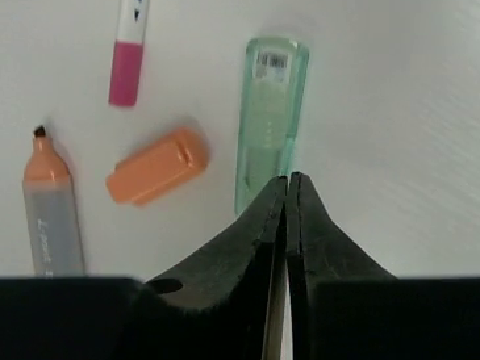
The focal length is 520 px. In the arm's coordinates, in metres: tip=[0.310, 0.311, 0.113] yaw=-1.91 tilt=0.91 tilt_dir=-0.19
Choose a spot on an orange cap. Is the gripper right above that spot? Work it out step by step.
Orange cap: pixel (175, 159)
Spot straight below the gripper: (333, 168)
Gap right in the picture ≈ -0.068 m
Gap up in the picture ≈ 0.004 m
Picture right, in the arm's axes = (cos(yaw), sin(yaw)) = (cos(-1.91), sin(-1.91)) = (-0.333, -0.943)
Picture up, in the arm's axes = (-sin(yaw), cos(yaw)) = (0.943, -0.333)
Move = gap right · picture right + gap up · picture up = -0.068 · (-0.333, -0.943) + 0.004 · (0.943, -0.333) = (0.026, 0.063) m
Target = tip + move = (0.310, 0.311) + (0.026, 0.063) = (0.336, 0.374) m
Distance to move = √(0.026² + 0.063²) = 0.068 m
Lined up (within 0.02 m)? 0.068 ≥ 0.02, so no
